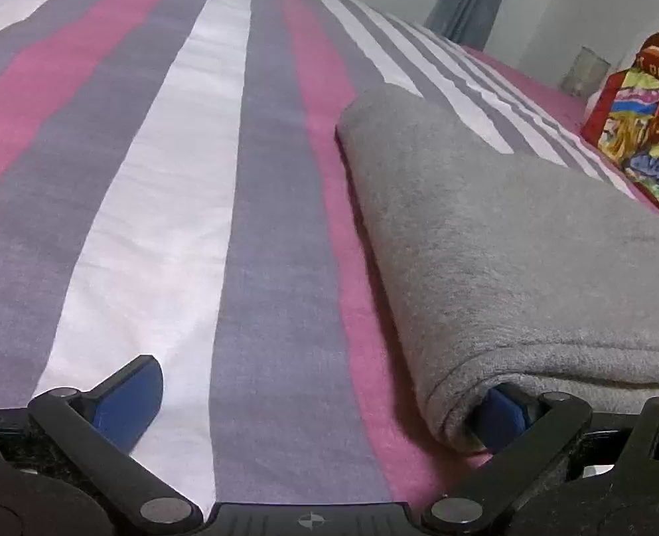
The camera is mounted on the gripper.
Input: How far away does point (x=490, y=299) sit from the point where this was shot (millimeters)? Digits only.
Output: 148
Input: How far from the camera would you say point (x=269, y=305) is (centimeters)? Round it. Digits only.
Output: 17
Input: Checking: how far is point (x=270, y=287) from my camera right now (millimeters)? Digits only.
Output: 173
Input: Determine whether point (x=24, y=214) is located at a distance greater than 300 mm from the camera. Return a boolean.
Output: False
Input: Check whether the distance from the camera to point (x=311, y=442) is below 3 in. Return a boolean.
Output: False
